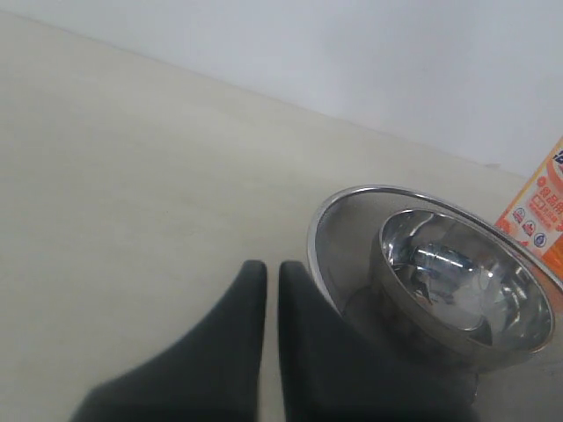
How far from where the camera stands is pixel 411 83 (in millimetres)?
633

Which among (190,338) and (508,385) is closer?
(190,338)

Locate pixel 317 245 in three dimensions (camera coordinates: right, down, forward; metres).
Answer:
(0.021, 0.030, 0.239)

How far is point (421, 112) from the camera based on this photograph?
2.155ft

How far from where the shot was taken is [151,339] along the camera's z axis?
28.2 centimetres

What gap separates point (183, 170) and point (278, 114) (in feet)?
0.743

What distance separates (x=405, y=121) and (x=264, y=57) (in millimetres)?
236

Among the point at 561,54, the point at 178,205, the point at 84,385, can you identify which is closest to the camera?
the point at 84,385

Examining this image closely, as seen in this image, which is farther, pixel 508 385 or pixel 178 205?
pixel 178 205

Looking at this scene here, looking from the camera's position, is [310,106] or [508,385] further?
[310,106]

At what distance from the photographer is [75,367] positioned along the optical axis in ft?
0.832

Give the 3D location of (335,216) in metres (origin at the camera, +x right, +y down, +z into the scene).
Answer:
(0.037, 0.017, 0.288)

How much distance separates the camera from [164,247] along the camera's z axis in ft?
1.150

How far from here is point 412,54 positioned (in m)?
0.608

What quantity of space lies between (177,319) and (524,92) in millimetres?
573

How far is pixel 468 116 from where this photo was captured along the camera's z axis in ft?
2.135

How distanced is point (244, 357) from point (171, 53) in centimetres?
64.4

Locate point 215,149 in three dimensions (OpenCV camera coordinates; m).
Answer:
(-0.073, -0.049, 0.499)

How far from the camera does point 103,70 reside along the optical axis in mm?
574

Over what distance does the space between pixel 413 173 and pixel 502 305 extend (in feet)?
1.018

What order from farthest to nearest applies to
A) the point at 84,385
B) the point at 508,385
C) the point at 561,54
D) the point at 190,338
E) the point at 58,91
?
1. the point at 561,54
2. the point at 58,91
3. the point at 508,385
4. the point at 84,385
5. the point at 190,338

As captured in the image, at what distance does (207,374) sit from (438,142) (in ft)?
2.234

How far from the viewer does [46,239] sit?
0.323 m
